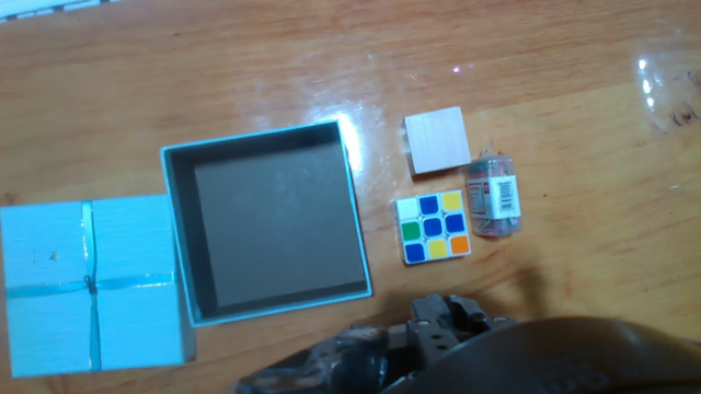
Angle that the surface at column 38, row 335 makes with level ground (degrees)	0°
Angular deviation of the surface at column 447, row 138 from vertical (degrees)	89°
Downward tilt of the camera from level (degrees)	89°
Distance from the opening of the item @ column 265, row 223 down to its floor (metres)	0.07 meters
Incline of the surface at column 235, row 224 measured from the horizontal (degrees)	1°
